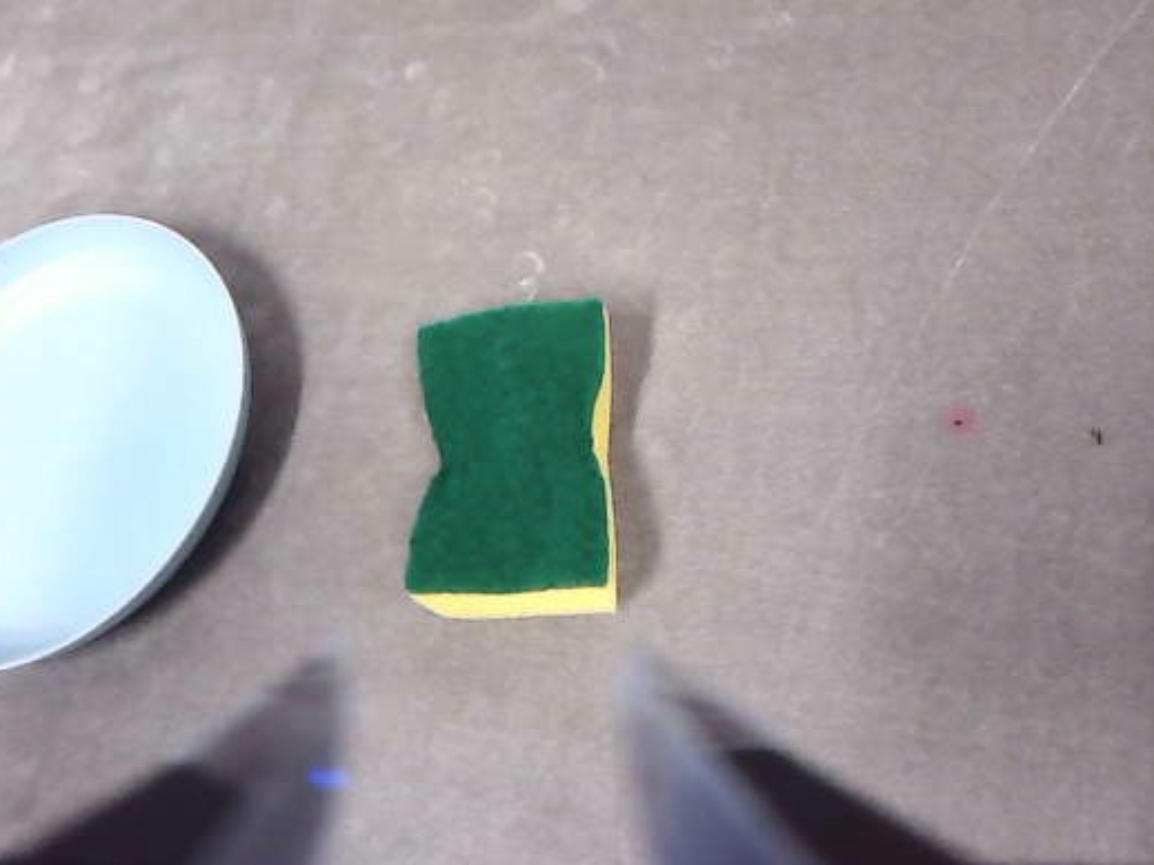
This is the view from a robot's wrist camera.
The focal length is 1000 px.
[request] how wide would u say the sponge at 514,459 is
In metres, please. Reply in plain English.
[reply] From the image, the width of the sponge at 514,459 is estimated at 0.06 m.
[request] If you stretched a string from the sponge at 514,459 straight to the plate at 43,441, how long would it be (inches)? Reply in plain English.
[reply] A string stretched from the sponge at 514,459 to the plate at 43,441 would measure 9 in.
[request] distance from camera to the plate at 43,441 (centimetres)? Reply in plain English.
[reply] The camera is separated from the plate at 43,441 by 43 cm.
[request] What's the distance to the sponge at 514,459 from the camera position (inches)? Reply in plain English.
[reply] The range from the camera to the sponge at 514,459 is 13 in.
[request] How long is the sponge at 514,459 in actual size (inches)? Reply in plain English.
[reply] Based on the photo, the length of the sponge at 514,459 is estimated at 4 in.
